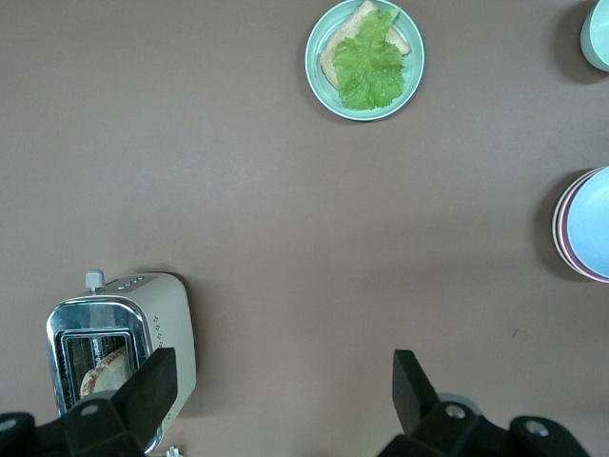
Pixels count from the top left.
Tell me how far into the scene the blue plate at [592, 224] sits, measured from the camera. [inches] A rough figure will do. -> 25 inches
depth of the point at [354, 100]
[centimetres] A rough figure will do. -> 62 centimetres
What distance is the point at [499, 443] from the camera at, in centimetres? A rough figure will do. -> 10 centimetres
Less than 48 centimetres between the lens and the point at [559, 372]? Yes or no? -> No
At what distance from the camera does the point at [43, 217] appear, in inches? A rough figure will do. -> 27 inches
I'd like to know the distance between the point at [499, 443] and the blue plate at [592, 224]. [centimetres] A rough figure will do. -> 68 centimetres
